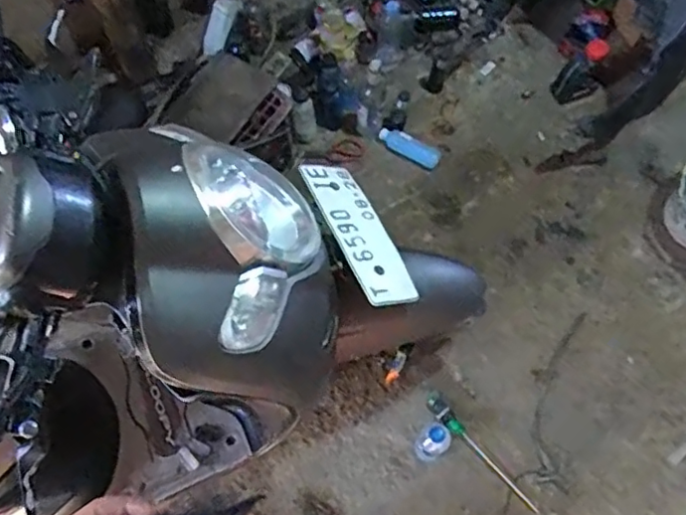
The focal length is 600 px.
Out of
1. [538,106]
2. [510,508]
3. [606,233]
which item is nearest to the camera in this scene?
[510,508]

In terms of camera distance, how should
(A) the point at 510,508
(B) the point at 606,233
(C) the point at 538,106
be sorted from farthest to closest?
(C) the point at 538,106 > (B) the point at 606,233 > (A) the point at 510,508

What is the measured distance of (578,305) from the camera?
1.55m

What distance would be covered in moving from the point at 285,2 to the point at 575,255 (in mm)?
1099

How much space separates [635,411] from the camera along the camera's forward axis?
151.6 cm

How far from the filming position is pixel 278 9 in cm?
177.9

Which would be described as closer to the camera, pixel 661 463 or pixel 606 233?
pixel 661 463

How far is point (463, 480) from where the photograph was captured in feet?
4.64

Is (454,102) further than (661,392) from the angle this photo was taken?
Yes

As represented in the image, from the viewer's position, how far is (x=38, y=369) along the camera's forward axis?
1.926 ft

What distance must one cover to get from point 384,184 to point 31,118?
3.747 feet

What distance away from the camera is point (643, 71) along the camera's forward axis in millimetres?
1528

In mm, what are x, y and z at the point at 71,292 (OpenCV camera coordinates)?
(-270, 35, 579)

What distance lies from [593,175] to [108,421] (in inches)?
54.33

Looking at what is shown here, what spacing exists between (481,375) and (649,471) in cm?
42.8

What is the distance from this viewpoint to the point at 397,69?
178.9 centimetres

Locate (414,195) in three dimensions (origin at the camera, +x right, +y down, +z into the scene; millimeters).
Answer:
(198, -173, 1689)

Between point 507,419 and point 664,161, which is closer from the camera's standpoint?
point 507,419

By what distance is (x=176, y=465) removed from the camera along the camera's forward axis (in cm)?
118.2

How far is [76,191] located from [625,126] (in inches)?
61.84

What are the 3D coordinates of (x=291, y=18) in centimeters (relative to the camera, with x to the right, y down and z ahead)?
(-15.8, -72.9, 184.1)

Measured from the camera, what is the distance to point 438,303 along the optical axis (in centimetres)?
101.1

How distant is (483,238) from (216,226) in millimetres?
1066
